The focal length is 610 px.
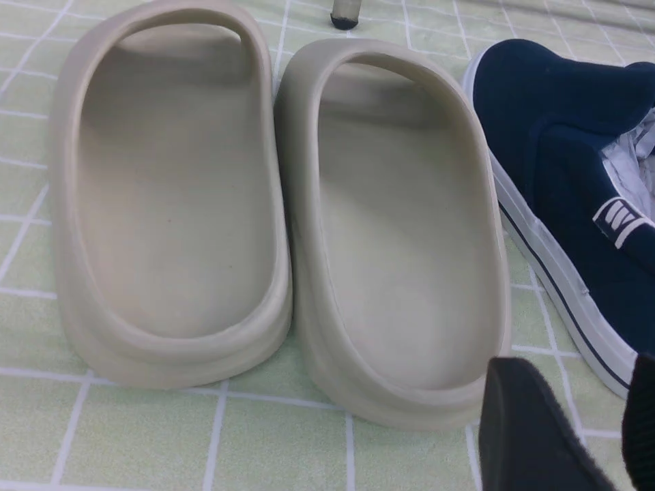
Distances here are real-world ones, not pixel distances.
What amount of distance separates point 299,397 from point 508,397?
0.146 m

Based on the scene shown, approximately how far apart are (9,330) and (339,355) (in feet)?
0.407

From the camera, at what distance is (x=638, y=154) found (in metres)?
0.310

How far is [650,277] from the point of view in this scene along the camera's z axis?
0.798 feet

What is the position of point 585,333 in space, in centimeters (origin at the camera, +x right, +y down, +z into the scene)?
(11.4, 3.9, 27.0)

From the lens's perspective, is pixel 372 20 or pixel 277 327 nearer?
pixel 277 327

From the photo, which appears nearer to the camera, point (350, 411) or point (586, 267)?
point (350, 411)

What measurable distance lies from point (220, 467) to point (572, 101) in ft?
0.768

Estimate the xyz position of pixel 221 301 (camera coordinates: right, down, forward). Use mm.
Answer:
(-41, 22, 242)

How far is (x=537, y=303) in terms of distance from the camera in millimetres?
295

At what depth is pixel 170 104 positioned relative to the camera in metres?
0.309

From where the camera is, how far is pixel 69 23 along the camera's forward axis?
1.323 ft

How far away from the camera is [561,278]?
283 millimetres

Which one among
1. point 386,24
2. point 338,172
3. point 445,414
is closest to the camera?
point 445,414

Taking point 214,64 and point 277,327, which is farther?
point 214,64

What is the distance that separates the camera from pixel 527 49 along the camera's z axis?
346mm

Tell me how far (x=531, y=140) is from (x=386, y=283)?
11.3 centimetres

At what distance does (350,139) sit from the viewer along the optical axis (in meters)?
0.331

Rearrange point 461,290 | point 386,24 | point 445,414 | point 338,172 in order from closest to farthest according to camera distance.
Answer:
point 445,414, point 461,290, point 338,172, point 386,24

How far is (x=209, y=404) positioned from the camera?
22.6 cm

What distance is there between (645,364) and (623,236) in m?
0.153

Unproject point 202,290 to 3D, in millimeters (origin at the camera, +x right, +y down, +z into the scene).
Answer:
(-50, 18, 245)

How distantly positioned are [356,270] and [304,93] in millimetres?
80
